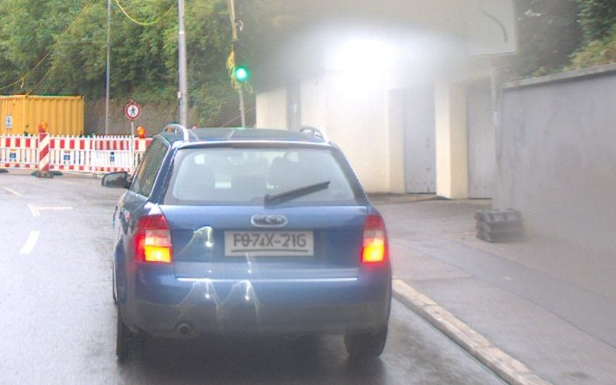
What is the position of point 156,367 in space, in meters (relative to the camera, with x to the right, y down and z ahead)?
(-0.90, 0.99, 7.73)

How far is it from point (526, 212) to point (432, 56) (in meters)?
8.98

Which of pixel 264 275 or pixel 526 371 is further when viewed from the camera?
pixel 526 371

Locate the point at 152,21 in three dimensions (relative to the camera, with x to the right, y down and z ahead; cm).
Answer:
(-479, -501, 3924)

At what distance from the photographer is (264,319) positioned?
23.2 feet

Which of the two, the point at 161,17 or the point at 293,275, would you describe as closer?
the point at 293,275

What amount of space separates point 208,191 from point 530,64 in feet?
33.1

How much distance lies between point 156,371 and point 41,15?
41.8 metres

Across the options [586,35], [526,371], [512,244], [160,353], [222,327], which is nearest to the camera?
[222,327]

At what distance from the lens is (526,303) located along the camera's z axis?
1011 centimetres

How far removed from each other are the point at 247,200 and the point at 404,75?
18776mm

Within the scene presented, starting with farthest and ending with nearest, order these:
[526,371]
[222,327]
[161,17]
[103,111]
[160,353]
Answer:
[103,111]
[161,17]
[160,353]
[526,371]
[222,327]

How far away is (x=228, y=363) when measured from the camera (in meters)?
7.32

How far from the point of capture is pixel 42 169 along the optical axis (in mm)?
35414

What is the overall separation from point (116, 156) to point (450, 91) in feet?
44.2

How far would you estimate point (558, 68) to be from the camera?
16304mm

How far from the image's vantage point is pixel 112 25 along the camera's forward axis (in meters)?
42.0

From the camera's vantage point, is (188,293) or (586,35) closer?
(188,293)

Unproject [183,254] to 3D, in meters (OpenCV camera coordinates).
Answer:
(-0.69, 0.32, 7.12)

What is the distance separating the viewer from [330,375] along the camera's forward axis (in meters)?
7.23

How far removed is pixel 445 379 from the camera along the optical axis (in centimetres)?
735

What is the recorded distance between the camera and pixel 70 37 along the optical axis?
147ft

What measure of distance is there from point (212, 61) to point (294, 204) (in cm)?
2966
